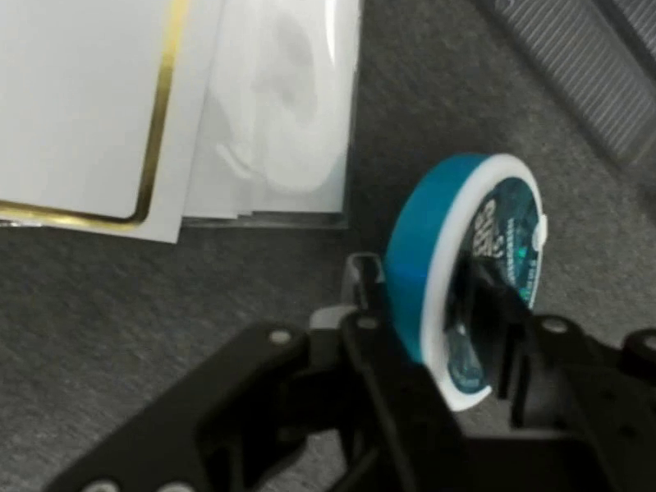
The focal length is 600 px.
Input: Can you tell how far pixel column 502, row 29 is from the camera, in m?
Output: Roughly 0.202 m from the viewpoint.
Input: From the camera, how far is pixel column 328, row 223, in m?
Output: It's 0.196 m away.
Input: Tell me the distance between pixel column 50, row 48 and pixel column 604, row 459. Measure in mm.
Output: That's roughly 156 mm.
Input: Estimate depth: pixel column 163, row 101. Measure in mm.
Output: Around 169 mm.
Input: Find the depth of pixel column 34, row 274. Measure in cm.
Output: It's about 16.9 cm away.
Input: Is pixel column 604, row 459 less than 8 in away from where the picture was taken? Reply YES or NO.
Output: YES.
